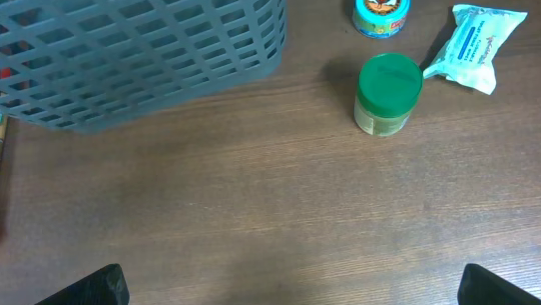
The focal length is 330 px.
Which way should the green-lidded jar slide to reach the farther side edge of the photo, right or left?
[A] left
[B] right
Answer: A
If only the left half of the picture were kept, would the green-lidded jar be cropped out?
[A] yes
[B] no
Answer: A
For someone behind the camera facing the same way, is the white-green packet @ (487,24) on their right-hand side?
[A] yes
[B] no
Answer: A
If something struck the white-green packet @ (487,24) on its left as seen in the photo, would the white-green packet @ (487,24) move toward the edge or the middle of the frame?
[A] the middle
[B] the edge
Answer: B
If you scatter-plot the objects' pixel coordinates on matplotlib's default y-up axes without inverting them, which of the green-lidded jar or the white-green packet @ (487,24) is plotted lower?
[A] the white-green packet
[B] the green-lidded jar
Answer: A
